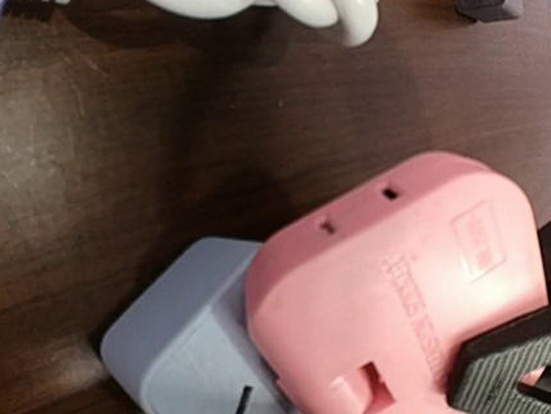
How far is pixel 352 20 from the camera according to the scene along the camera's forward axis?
85 millimetres

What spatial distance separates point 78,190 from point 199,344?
0.135 feet

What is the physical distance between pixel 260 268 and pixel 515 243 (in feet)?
0.16

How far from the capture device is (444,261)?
0.07 metres

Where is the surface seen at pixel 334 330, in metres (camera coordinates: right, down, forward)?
(0.010, 0.021, 0.072)

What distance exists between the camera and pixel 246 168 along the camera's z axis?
0.12 m

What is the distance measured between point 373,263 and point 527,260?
0.03 metres

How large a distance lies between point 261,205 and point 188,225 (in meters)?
0.02

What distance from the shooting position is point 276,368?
0.255 feet

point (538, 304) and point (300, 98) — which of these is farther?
point (300, 98)

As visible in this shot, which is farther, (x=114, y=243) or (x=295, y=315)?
(x=114, y=243)

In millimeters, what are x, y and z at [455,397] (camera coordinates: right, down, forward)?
(36, 38, 77)

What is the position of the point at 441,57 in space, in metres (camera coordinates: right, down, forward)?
(0.077, -0.071, 0.186)

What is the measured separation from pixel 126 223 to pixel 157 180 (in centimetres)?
1.2

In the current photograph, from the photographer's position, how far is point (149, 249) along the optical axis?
98 mm

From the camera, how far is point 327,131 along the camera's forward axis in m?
0.14

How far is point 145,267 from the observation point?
0.10m

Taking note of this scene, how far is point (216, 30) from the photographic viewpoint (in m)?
0.11

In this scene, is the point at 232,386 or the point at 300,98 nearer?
the point at 232,386

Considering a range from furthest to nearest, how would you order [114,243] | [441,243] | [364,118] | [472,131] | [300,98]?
[472,131] > [364,118] > [300,98] > [114,243] > [441,243]

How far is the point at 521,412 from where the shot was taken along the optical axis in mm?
79

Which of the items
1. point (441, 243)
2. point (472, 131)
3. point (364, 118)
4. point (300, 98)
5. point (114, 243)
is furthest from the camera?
point (472, 131)

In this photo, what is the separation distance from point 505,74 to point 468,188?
0.23 m
